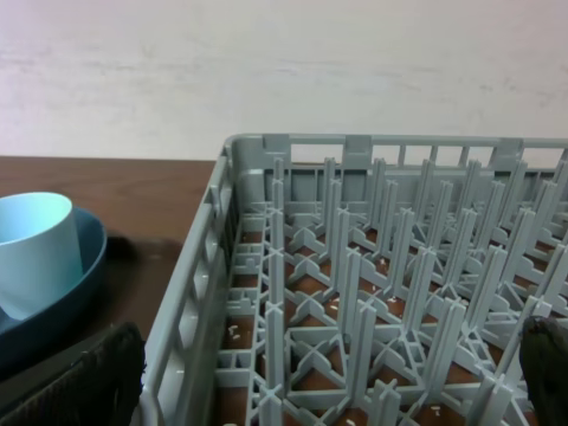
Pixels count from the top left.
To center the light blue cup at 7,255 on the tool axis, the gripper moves 21.7 cm to the left and 6.4 cm down.
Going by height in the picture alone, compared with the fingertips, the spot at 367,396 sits lower.
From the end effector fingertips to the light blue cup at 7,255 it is 27.3 cm.
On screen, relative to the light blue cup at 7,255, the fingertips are lower.
